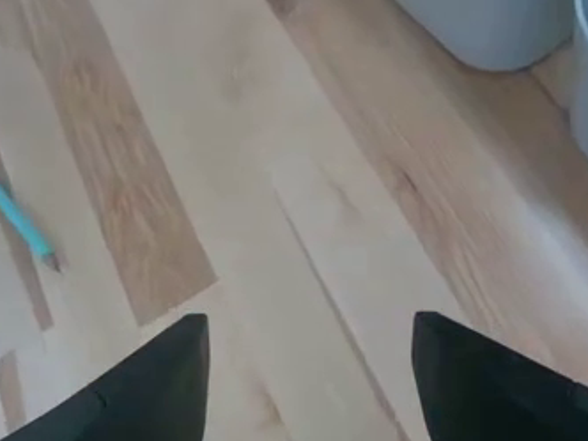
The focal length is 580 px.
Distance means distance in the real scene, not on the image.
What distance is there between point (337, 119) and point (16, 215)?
18.1 cm

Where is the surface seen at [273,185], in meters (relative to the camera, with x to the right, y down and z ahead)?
(-0.010, -0.017, 0.272)

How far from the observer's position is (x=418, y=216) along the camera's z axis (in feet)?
0.815

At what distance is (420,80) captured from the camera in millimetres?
265

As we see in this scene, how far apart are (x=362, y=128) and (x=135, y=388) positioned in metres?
0.211

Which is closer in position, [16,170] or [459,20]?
[459,20]

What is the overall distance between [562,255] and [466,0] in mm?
103

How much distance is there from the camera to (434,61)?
26.6cm

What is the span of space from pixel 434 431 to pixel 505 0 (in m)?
0.154

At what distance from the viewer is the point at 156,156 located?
0.295m

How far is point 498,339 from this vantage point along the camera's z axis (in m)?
0.227

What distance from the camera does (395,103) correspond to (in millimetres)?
265

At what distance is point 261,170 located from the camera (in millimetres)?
276

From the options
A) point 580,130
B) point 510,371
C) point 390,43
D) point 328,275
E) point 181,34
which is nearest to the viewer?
point 510,371

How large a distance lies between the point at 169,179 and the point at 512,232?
16.2cm

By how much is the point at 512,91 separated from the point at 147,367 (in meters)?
0.220

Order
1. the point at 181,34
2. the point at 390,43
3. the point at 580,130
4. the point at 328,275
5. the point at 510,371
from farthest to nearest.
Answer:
the point at 181,34 → the point at 390,43 → the point at 328,275 → the point at 580,130 → the point at 510,371

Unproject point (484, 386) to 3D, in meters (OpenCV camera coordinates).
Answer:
(0.026, 0.023, 0.079)

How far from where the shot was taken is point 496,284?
23.2 centimetres

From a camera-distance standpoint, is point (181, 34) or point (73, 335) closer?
point (73, 335)

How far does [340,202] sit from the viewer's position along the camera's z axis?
26.0cm

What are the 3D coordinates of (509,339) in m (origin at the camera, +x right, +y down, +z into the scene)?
(0.082, 0.046, 0.226)

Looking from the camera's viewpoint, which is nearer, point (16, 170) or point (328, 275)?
point (328, 275)
